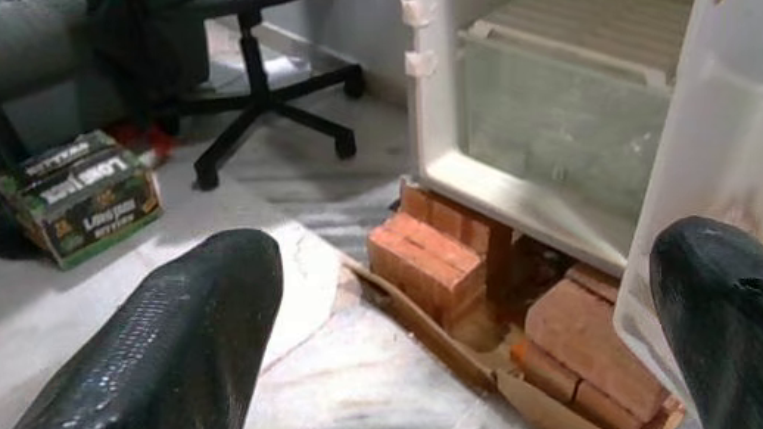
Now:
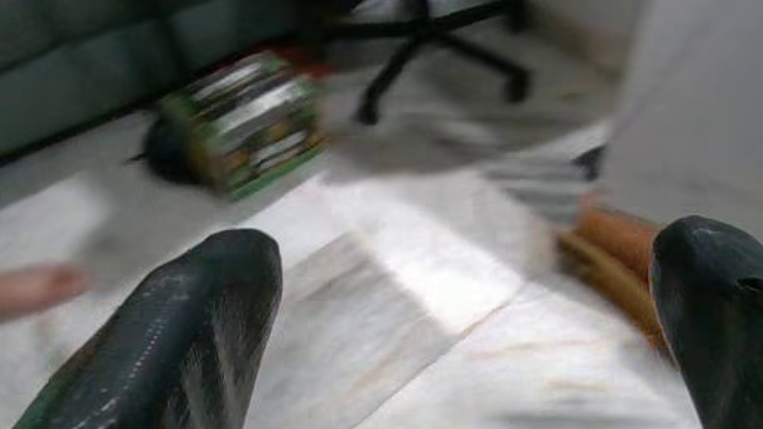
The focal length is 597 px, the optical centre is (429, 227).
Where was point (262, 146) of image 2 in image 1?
[91, 215]
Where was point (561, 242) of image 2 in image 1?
[363, 278]
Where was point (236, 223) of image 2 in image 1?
[72, 286]
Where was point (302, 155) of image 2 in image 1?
[139, 221]
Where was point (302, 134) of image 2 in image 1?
[133, 202]
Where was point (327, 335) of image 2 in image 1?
hidden
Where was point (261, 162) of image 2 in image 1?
[93, 230]
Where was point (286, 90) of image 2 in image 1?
[113, 163]
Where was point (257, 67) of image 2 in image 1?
[85, 144]
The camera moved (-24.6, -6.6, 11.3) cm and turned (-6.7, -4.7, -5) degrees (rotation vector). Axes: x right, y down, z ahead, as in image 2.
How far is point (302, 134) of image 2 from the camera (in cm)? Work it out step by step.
Same point in image 1: (133, 202)
Lens distortion: small
Without the rotation = (133, 202) rotated by (6.7, 4.7, 5) degrees = (194, 110)
Shift in x = 194 - 302 = -108 px
Pixels from centre = 194 - 429 = -235 px
Depth = (focal length * move right - pixels from centre * move ahead) / shift = (597 * (-24.6) - (-235) * 11.3) / (-108) = (-14686.2 - (-2655.5)) / (-108) = -12030.7 / (-108) = 111.4 cm
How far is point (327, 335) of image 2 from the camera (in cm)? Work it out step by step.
Same point in image 1: hidden, so can't triangulate
Depth: about 89.7 cm
